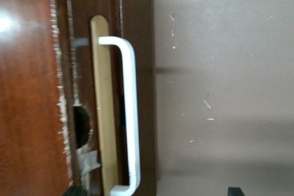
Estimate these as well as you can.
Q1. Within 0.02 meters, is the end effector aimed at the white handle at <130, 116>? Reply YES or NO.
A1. NO

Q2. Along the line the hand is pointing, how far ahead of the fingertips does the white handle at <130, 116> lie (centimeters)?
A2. 7.6 centimeters along the approach axis.

